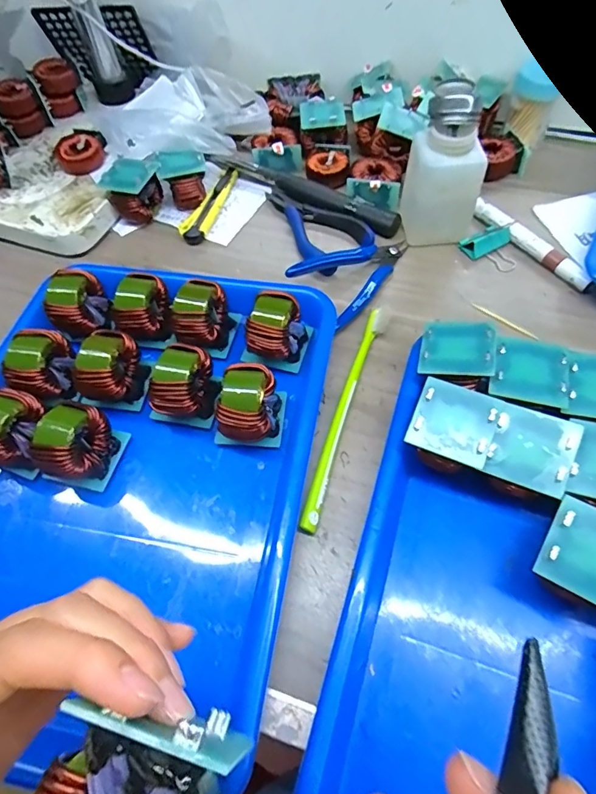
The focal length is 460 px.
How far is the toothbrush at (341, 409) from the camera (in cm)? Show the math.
Edge pixels: (380, 307), (304, 533)
Physical size across the view ≈ 17.3 cm
Size in the image = √((380 − 304)² + (533 − 307)²) = 238 px
Depth = focal length × physical size / size in the image = 460 × 17.3 / 238 = 33.4 cm
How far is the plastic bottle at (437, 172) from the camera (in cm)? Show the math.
Edge pixels: (465, 79), (429, 246)
Physical size across the view ≈ 14.3 cm
Size in the image = √((465 − 429)² + (246 − 79)²) = 171 px
Depth = focal length × physical size / size in the image = 460 × 14.3 / 171 = 38.5 cm
